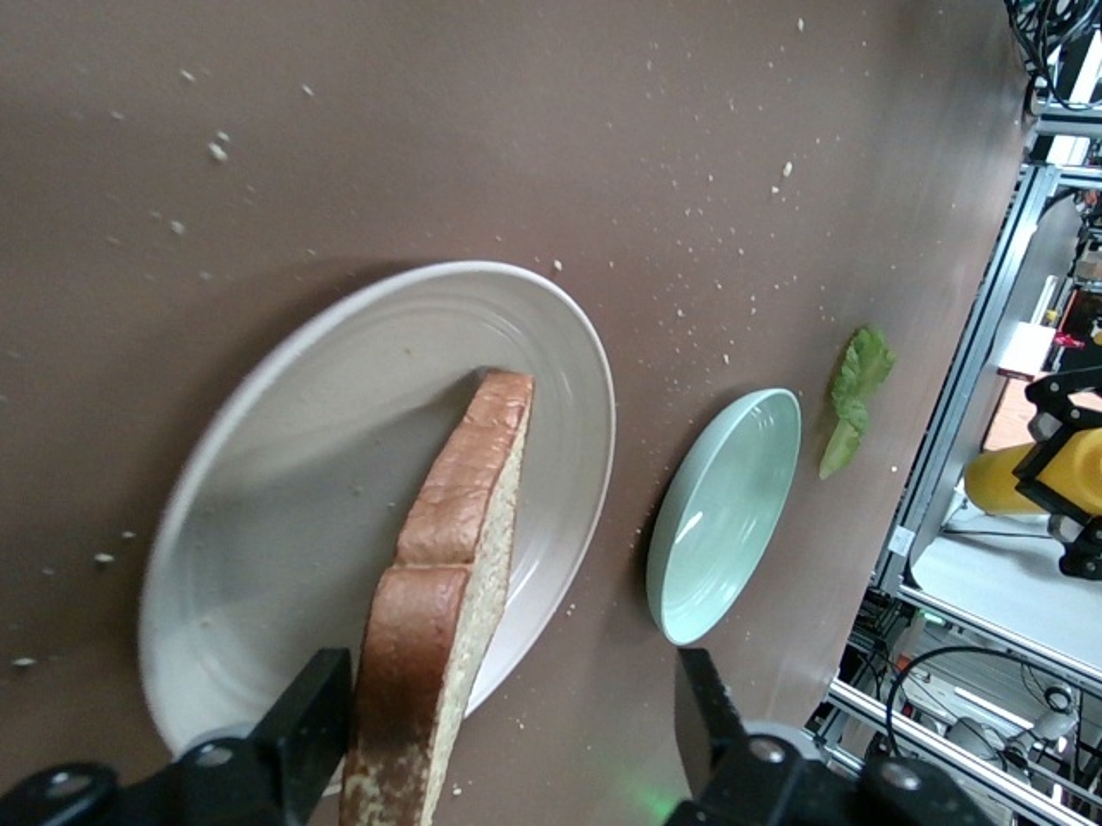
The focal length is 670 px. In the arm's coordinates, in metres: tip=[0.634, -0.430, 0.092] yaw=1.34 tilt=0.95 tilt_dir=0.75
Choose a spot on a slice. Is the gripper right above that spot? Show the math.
Slice: pixel (438, 606)
Spot straight below the gripper: (311, 520)
Offset right in the image: about -0.012 m, after correcting for the viewing angle (in raw pixels, the point is right of the landing spot)
Offset up in the image: about 0.025 m, after correcting for the viewing angle (in raw pixels, the point is below the landing spot)
Image right, in the arm's axes = (cos(yaw), sin(yaw)) = (cos(1.34), sin(1.34)) = (0.229, 0.973)
Image up, in the arm's axes = (-sin(yaw), cos(yaw)) = (-0.973, 0.229)
Move = offset right * image right + offset up * image up = -0.012 * (0.229, 0.973) + 0.025 * (-0.973, 0.229) = (-0.027, -0.006) m
Goal = tip + move = (0.634, -0.430) + (-0.027, -0.006) = (0.607, -0.436) m
Distance to move = sqrt((-0.027)^2 + (-0.006)^2) = 0.028 m
Lined up (within 0.02 m)? 0.028 >= 0.02, so no
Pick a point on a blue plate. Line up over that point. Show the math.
Blue plate: pixel (729, 489)
Spot straight below the gripper: (311, 520)
Offset right in the image: about 0.321 m
Offset up in the image: about -0.183 m, after correcting for the viewing angle (in raw pixels, the point is above the landing spot)
Image right, in the arm's axes = (cos(yaw), sin(yaw)) = (cos(1.34), sin(1.34)) = (0.229, 0.973)
Image up, in the arm's axes = (-sin(yaw), cos(yaw)) = (-0.973, 0.229)
Move = offset right * image right + offset up * image up = 0.321 * (0.229, 0.973) + (-0.183) * (-0.973, 0.229) = (0.252, 0.270) m
Goal = tip + move = (0.634, -0.430) + (0.252, 0.270) = (0.886, -0.160) m
Distance to move = sqrt(0.252^2 + 0.270^2) = 0.369 m
Lined up to begin with (within 0.02 m)? 0.369 >= 0.02, so no
